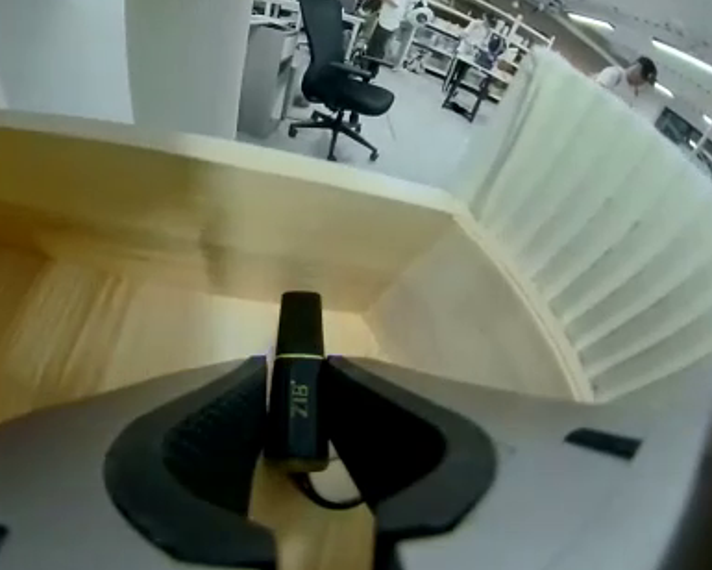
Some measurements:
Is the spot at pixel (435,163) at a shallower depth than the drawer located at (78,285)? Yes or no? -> no
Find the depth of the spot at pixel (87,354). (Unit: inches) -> 4
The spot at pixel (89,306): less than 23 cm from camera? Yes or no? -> yes
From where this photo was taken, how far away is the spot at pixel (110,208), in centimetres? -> 9
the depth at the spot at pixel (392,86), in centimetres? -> 338
